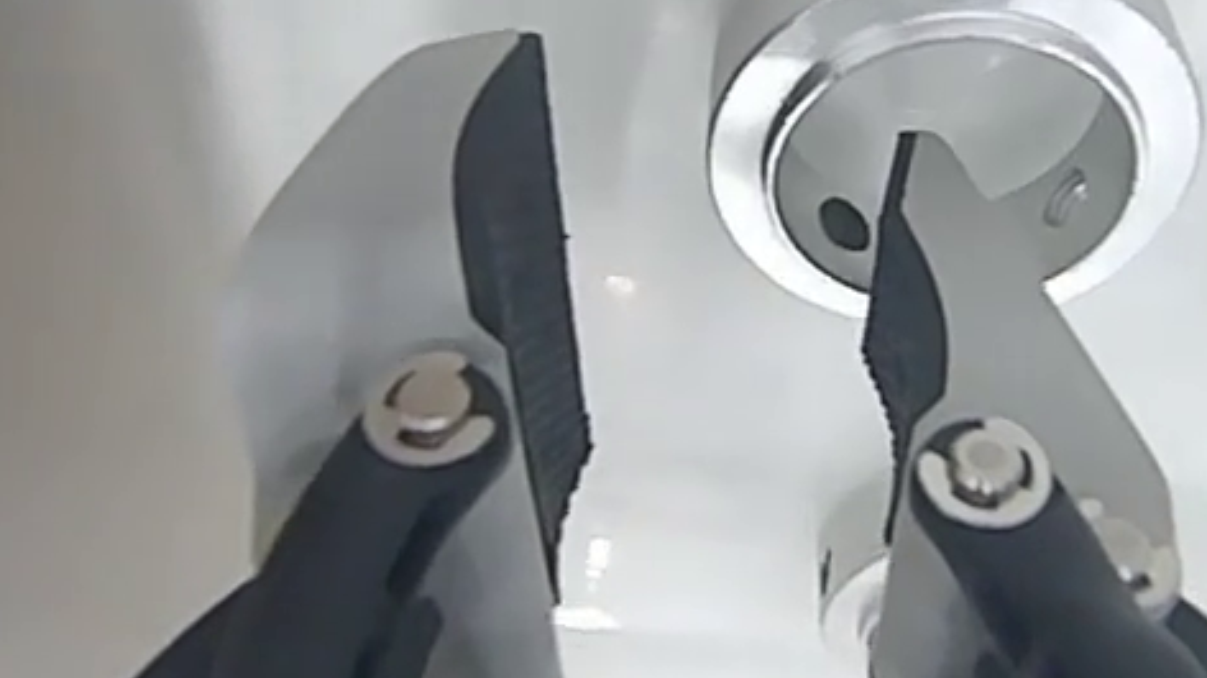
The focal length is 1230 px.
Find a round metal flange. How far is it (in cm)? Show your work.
Position in the image: (983, 16)
Edges: (712, 111), (1191, 75)
Apparent size = √((1191 - 712)² + (111 - 75)²) = 480 px
Physical size ≈ 4.8 cm
Distance from the camera = focal length × physical size / apparent size = 1230 × 4.8 / 480 = 12.3 cm
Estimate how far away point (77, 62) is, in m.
0.117
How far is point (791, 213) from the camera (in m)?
0.134
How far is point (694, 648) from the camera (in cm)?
21.8
